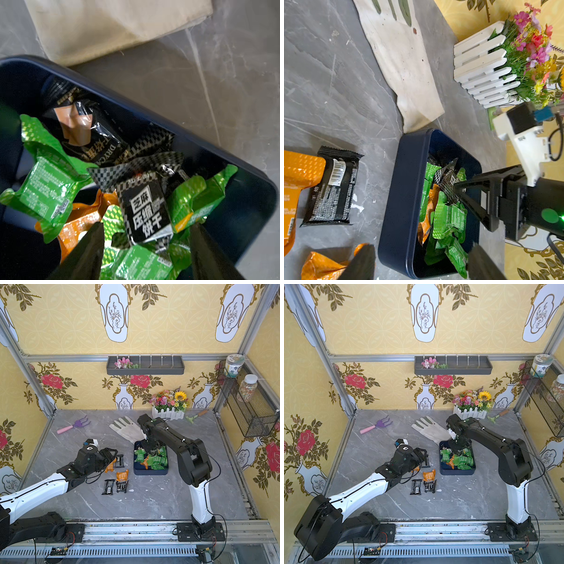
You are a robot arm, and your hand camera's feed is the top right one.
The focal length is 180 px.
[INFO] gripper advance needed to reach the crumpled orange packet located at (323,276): 4.3 cm
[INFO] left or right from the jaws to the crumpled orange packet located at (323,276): left
